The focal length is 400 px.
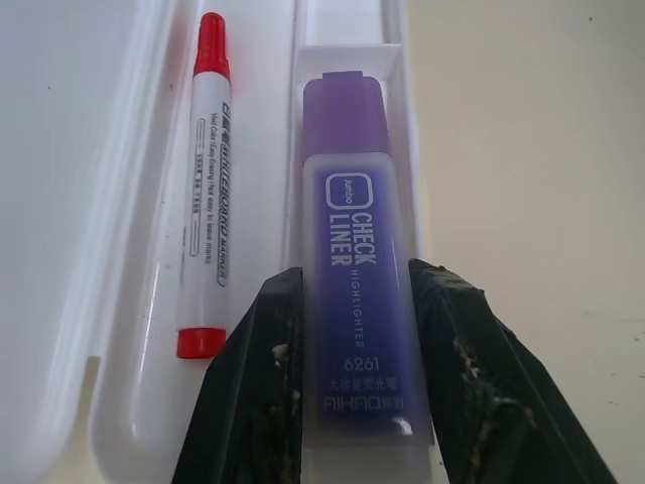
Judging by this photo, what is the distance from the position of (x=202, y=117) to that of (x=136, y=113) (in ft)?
0.102

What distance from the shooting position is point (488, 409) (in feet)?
0.192

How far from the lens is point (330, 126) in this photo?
0.108m

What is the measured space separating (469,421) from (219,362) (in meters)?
0.042

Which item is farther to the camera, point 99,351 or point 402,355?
point 99,351

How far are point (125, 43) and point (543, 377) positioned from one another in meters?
0.174

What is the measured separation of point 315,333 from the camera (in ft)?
0.259

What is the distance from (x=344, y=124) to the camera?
10.7 cm

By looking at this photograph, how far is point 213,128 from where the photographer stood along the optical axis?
130mm

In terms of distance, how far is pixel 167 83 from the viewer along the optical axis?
147 millimetres

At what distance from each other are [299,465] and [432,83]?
0.128 meters

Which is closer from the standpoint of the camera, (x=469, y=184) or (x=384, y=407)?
(x=384, y=407)

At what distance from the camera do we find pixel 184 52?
0.153m

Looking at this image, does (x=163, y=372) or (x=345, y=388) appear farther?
(x=163, y=372)

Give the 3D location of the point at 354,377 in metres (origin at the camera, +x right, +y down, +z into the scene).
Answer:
(0.006, 0.025, 0.074)

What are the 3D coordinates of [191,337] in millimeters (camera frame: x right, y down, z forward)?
(-36, 25, 109)

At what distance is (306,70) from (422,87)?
0.137 feet

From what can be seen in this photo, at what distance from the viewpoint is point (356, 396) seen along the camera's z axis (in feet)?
0.240

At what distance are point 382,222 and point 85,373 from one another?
95 mm

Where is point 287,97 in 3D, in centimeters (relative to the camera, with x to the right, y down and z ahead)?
(-1.3, -5.2, 14.3)

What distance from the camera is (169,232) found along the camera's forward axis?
12.5cm
